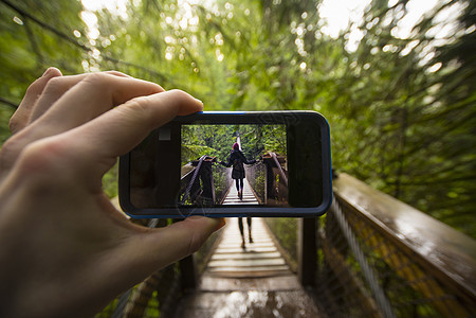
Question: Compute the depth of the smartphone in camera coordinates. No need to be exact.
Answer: 5 in

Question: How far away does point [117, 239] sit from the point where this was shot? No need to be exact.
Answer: 4 in

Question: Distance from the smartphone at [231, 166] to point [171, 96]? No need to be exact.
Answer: 2 in

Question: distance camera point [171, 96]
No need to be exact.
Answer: 4 in

